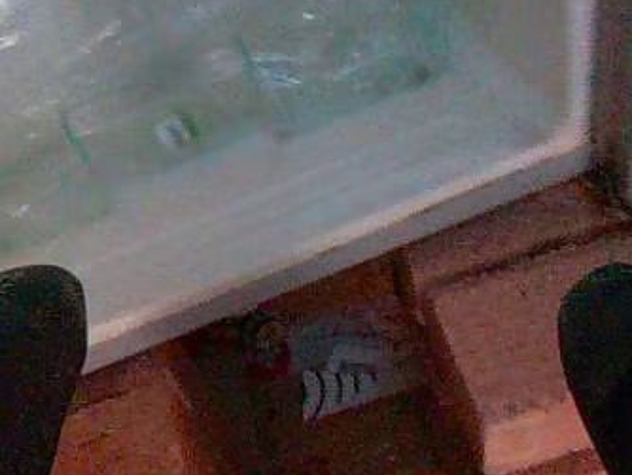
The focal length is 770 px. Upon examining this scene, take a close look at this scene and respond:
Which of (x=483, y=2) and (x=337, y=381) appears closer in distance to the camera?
(x=483, y=2)

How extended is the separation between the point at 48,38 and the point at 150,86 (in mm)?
59

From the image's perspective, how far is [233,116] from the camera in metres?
0.453

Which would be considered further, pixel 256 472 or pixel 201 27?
pixel 256 472

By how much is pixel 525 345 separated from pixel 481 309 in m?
0.031

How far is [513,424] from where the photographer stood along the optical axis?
0.374m

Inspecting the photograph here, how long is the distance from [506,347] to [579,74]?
138mm

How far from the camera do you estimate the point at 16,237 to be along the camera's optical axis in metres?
0.451

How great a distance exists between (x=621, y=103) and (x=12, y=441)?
34.6cm

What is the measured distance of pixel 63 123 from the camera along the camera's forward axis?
0.431 meters

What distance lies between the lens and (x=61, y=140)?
43.7 cm

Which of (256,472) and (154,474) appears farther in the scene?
(256,472)

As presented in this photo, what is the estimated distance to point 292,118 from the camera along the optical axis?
18.02 inches

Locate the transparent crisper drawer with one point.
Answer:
[142, 95]

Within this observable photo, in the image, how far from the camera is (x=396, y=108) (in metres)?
0.454

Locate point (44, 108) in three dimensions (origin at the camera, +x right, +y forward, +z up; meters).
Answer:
(-0.151, 0.424, 0.071)

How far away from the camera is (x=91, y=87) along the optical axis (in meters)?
0.420

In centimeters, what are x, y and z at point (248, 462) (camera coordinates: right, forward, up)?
(-5.0, 57.0, -16.9)
